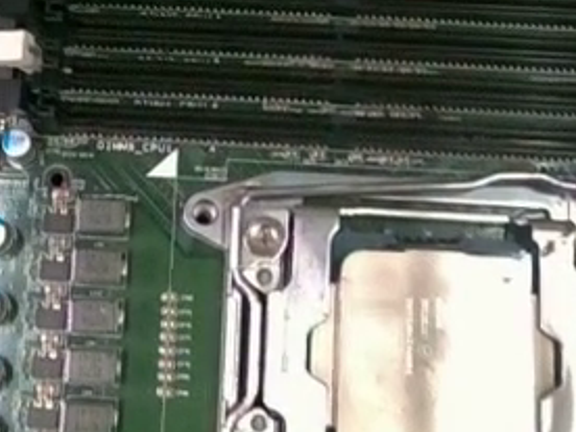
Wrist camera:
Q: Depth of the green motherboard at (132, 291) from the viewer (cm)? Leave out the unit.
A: 17.5
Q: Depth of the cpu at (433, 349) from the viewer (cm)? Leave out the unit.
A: 17.3
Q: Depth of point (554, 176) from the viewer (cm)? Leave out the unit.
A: 18.8
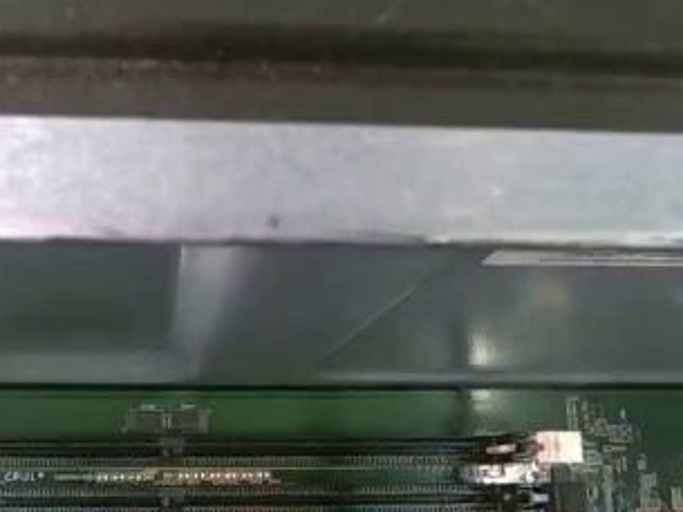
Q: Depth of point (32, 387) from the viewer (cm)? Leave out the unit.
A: 18.5
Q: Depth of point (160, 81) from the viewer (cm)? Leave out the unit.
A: 4.8
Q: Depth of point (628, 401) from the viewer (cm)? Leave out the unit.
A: 21.2
